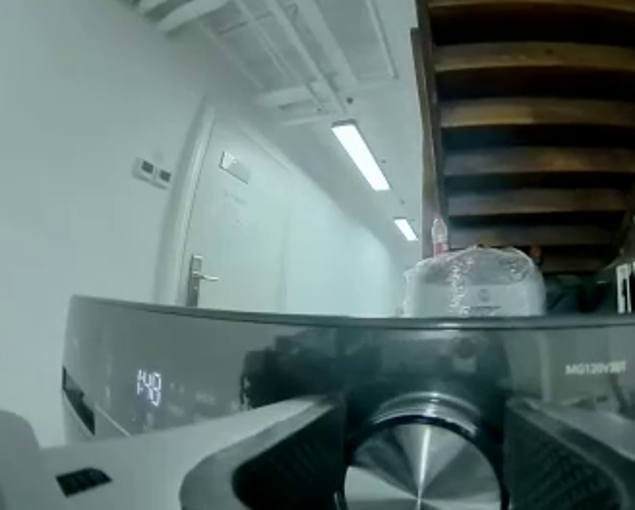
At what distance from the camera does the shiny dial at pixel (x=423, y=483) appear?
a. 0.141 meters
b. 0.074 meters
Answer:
b. 0.074 meters
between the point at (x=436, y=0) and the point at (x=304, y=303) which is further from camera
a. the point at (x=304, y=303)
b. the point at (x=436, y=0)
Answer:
a. the point at (x=304, y=303)
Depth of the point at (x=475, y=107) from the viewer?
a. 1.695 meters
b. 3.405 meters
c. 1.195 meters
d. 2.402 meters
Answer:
c. 1.195 meters
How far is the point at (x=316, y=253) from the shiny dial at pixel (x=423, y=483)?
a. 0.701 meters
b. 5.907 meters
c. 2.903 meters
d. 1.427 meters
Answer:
c. 2.903 meters
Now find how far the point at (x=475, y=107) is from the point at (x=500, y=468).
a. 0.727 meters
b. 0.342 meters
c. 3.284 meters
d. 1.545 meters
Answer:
d. 1.545 meters
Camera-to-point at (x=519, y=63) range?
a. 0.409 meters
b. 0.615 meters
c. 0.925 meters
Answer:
c. 0.925 meters
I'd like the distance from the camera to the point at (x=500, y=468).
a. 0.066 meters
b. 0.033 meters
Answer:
a. 0.066 meters
